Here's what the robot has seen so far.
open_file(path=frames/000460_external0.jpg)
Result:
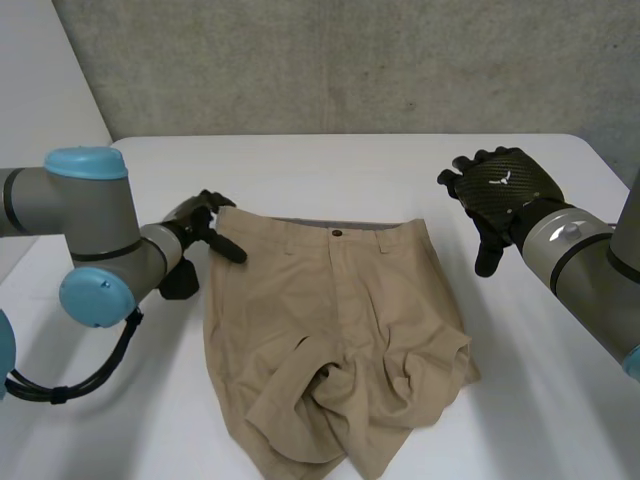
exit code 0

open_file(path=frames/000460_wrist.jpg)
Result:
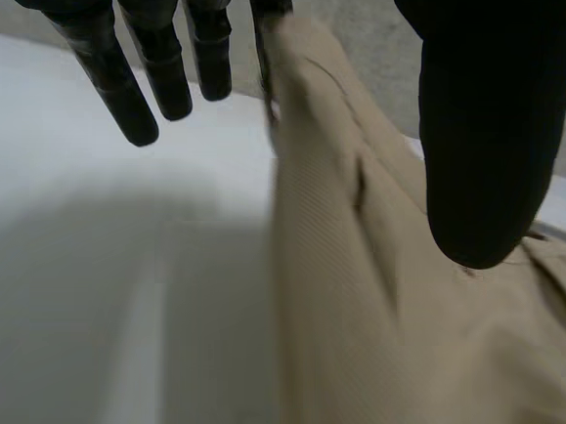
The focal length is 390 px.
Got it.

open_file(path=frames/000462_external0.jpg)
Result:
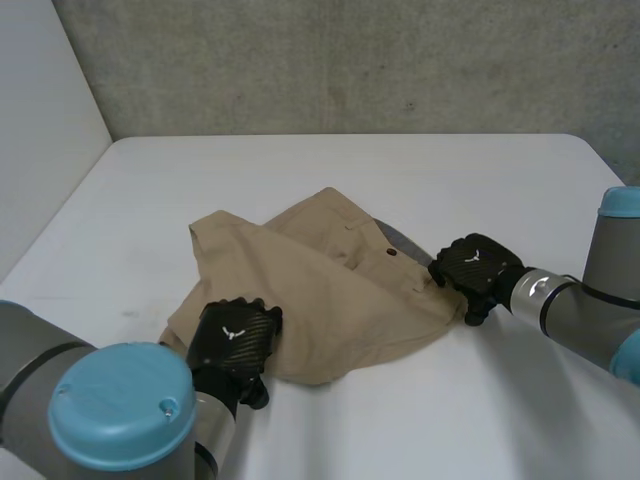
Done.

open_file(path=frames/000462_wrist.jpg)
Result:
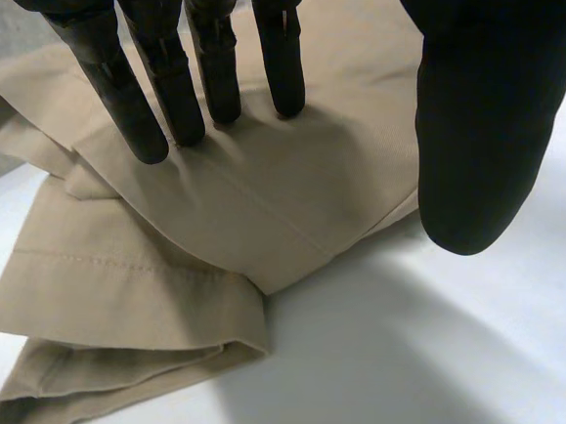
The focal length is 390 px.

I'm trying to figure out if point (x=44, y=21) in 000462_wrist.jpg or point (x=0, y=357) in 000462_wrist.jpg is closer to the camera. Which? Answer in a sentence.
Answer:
Point (x=0, y=357) in 000462_wrist.jpg is the nearer one.
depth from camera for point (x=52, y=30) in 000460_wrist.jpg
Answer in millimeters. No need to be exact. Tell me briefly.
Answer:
Maybe 495 mm.
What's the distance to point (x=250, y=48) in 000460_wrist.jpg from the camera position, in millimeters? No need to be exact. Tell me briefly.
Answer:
Roughly 554 mm from the viewpoint.
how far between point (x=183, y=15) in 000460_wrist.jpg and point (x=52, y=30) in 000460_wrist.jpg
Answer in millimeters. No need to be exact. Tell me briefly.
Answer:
Somewhere around 171 mm.
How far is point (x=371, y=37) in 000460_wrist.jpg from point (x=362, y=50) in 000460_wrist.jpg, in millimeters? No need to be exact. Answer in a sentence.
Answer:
That's roughly 23 mm.
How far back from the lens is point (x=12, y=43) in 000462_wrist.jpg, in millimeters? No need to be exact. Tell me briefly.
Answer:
Looks like 608 mm.
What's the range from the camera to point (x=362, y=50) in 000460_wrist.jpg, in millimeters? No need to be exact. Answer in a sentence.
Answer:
It's roughly 586 mm from the lens.
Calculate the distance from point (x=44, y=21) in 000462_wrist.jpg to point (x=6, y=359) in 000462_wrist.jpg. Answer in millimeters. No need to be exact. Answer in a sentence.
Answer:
It comes to 609 mm.
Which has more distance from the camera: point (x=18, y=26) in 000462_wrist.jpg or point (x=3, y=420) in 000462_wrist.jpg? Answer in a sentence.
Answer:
The farther one is point (x=18, y=26) in 000462_wrist.jpg.
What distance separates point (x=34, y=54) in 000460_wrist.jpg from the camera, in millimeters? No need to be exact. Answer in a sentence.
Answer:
I'd say 446 mm.
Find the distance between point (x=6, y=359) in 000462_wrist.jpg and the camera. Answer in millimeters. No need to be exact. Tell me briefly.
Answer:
Approximately 218 mm.
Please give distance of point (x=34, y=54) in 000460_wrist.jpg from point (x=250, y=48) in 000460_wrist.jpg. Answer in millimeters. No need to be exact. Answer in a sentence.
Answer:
I get 274 mm.
